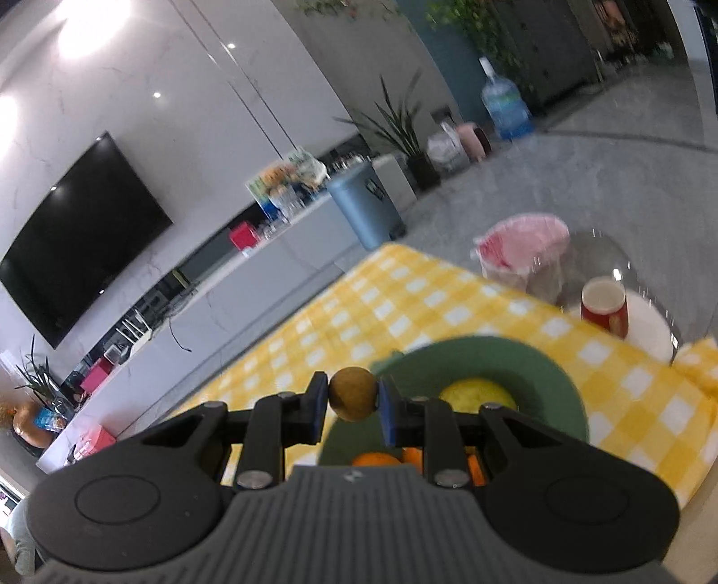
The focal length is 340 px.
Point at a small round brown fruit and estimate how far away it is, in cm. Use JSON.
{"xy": [352, 393], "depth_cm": 13.1}
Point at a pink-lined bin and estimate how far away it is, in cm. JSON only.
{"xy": [521, 247], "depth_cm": 78.6}
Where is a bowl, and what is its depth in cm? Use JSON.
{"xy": [557, 391], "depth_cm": 19.8}
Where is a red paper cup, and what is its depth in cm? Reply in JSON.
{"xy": [604, 306], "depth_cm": 42.0}
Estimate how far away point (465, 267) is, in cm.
117.6
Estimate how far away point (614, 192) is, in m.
0.97
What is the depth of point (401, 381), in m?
0.28
